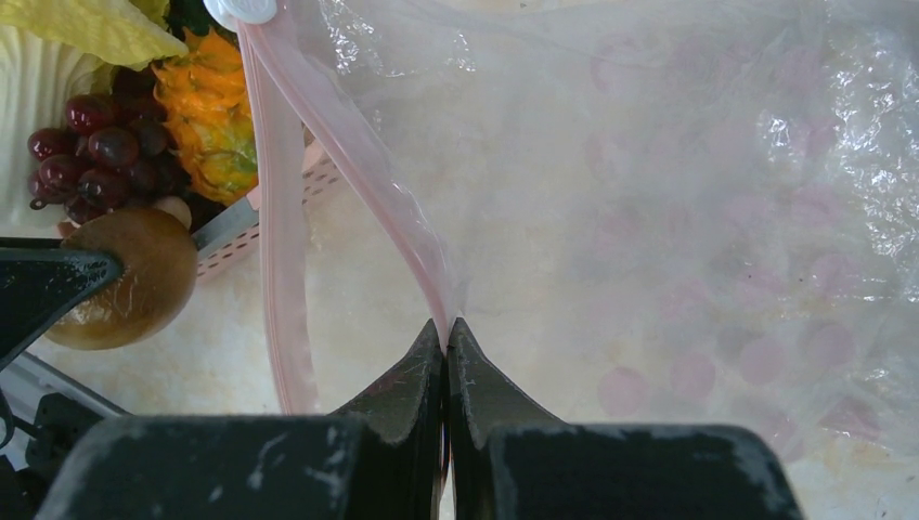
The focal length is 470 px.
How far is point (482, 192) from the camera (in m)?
0.31
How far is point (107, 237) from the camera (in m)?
0.22
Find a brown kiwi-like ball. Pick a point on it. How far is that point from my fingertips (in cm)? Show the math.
Where the fingertips would meet: at (447, 328), depth: about 14.9 cm
Brown kiwi-like ball: at (139, 233), depth: about 22.9 cm
Forward = object depth - fingertip depth = 22.9 - 14.9 = 8.0 cm
Right of the fingertips: about -15.4 cm
Down from the fingertips: about -3.5 cm
Straight-line distance = sqrt(forward^2 + right^2 + down^2) = sqrt(8.0^2 + (-15.4)^2 + (-3.5)^2) = 17.7 cm
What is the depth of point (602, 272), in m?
0.29
